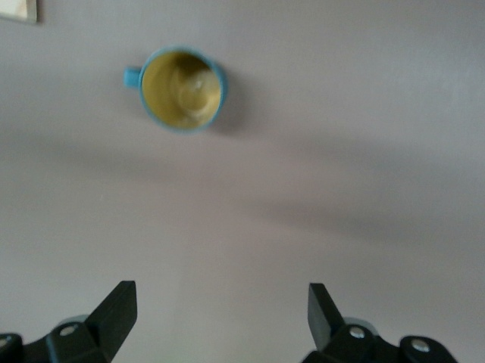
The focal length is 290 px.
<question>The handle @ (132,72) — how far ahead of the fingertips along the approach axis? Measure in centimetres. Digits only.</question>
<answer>15.0</answer>
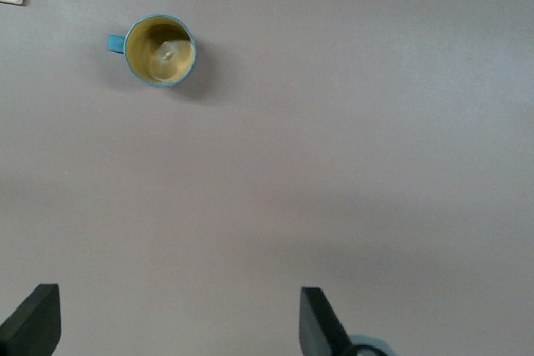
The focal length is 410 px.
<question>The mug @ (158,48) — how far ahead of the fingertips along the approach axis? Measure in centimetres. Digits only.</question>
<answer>41.1</answer>
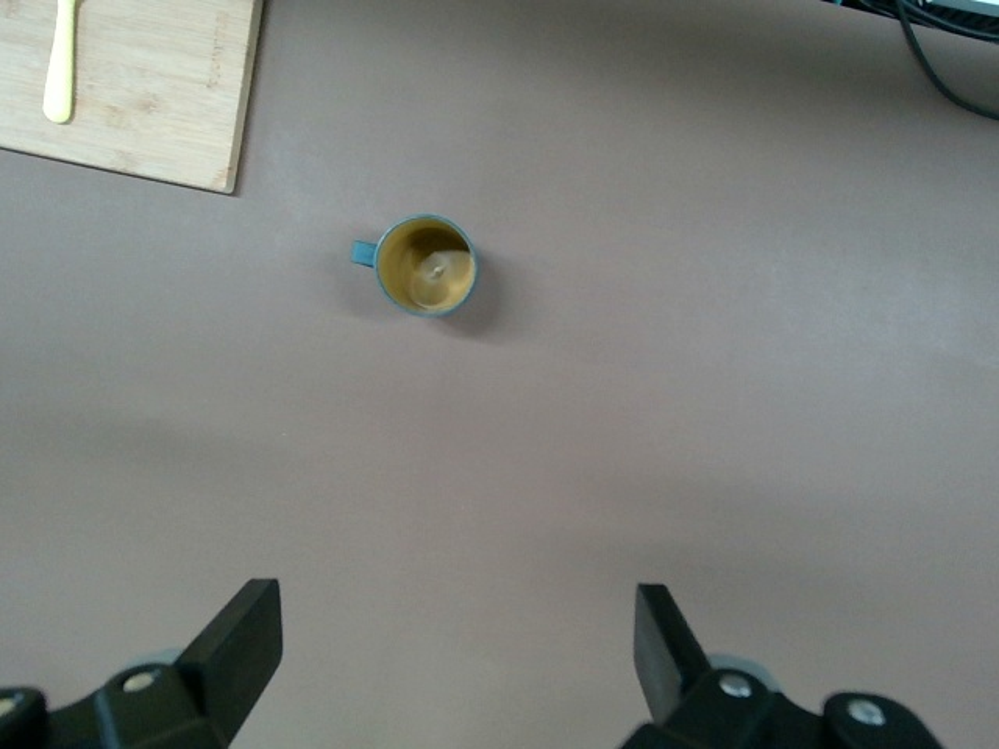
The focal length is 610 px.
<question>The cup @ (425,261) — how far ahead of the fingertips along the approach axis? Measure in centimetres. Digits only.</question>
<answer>42.8</answer>
